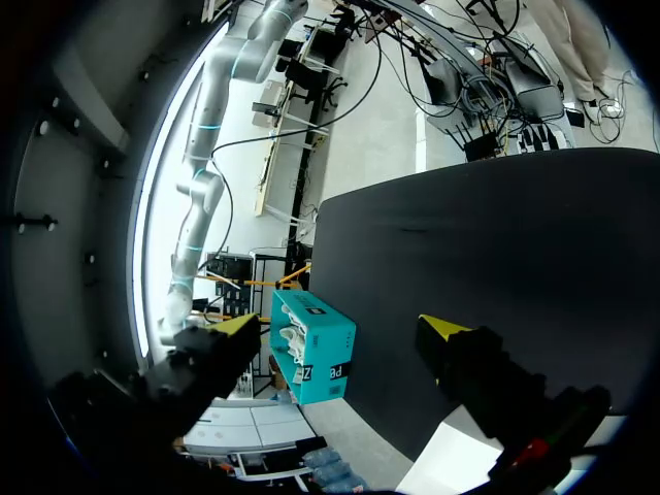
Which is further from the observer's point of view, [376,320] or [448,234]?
[376,320]

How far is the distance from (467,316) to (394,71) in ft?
7.851

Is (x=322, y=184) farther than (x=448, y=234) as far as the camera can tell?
Yes

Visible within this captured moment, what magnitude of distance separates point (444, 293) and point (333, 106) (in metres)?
3.395

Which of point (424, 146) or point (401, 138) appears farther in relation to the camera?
point (401, 138)

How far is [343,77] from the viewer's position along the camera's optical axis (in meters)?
2.740

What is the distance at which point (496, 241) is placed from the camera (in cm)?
29.1

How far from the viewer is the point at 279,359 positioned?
78.1cm

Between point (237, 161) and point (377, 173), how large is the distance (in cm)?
230.4

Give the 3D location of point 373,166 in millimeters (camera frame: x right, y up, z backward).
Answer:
(359, 707, -1917)

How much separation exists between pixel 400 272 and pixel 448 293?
13.8cm

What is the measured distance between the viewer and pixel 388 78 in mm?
1787

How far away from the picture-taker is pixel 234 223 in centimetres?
301.7

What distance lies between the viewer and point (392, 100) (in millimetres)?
1727

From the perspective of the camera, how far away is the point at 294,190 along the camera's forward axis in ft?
11.688

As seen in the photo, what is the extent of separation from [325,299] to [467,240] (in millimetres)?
568

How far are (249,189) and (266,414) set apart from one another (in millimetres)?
3519

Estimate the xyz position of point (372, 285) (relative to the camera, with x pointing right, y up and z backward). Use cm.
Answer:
(10.1, -11.4, -57.0)

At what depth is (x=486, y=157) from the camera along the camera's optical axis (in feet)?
2.778

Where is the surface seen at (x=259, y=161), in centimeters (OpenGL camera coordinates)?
(-120.9, 129.4, -314.8)

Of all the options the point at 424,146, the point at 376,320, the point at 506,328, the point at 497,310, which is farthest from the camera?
the point at 424,146

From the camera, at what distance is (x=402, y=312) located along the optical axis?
0.461m

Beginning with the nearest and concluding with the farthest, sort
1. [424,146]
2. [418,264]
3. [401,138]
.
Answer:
[418,264] < [424,146] < [401,138]
